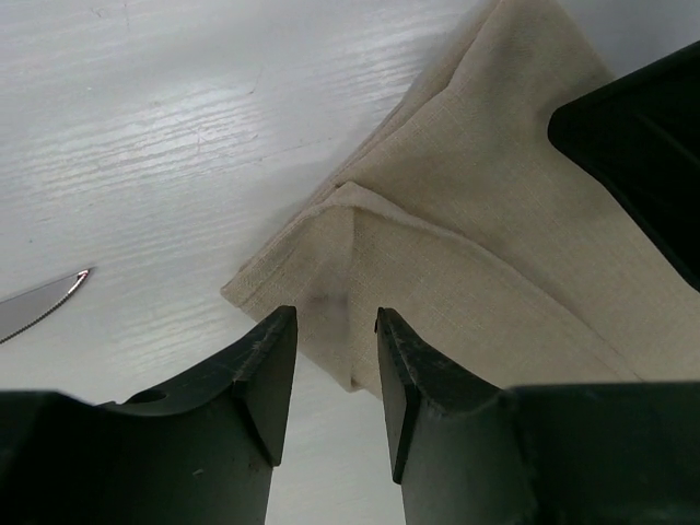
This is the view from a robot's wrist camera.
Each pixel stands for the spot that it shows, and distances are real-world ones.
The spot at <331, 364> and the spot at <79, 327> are 4.5 in apart.
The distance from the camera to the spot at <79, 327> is 7.4 in.
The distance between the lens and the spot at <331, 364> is 7.9 in.
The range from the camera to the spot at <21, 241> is 6.8 in.
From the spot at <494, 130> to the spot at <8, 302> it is 8.5 in.
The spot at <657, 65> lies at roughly 4.3 in from the camera.
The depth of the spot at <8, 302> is 7.1 in.
